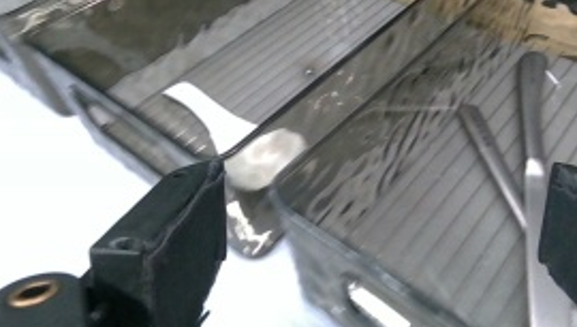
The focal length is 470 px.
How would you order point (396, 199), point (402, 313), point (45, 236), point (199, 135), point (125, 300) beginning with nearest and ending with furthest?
1. point (125, 300)
2. point (402, 313)
3. point (396, 199)
4. point (45, 236)
5. point (199, 135)

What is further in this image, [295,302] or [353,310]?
[295,302]

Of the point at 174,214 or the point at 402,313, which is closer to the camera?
the point at 174,214

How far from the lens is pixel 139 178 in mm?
276

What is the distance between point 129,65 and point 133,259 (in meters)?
0.288

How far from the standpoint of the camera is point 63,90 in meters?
0.263

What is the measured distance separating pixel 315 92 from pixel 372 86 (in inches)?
2.01

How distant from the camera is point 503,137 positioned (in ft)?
0.844

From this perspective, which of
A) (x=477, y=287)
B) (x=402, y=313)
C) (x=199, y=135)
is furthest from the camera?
(x=199, y=135)

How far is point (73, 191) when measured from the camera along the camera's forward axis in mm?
278

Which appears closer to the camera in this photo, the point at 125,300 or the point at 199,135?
the point at 125,300

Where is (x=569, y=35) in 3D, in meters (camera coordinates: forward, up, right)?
(0.295, 0.087, 0.191)

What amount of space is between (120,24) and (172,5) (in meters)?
0.038

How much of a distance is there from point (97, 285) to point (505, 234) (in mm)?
202

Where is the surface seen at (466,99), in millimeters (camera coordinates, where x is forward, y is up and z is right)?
(279, 40, 111)

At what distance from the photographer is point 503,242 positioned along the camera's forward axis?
215 mm

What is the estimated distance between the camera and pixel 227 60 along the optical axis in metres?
0.343

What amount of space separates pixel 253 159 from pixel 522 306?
133mm

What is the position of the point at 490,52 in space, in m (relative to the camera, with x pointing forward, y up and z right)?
(0.275, 0.069, 0.126)

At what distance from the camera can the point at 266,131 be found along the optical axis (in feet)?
0.608

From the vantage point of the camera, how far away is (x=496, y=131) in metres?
0.261

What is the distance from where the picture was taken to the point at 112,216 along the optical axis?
26.2 cm
